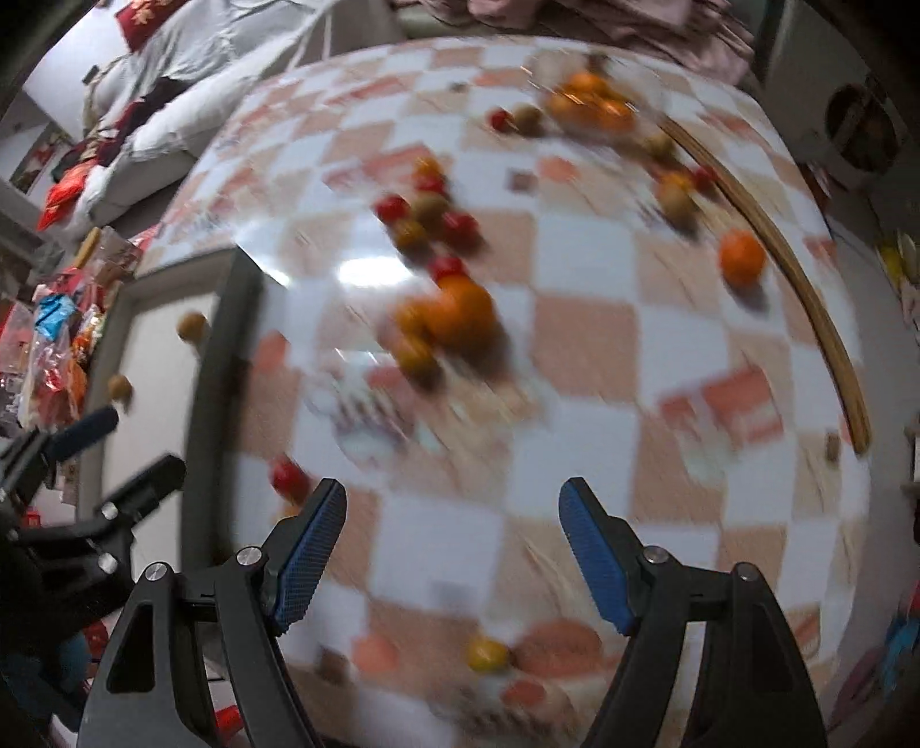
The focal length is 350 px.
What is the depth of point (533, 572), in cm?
16.4
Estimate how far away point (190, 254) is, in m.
0.269
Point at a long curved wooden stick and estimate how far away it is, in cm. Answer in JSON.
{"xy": [694, 144], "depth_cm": 20.1}
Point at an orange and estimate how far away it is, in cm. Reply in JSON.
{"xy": [461, 317], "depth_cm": 17.0}
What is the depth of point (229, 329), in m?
0.211
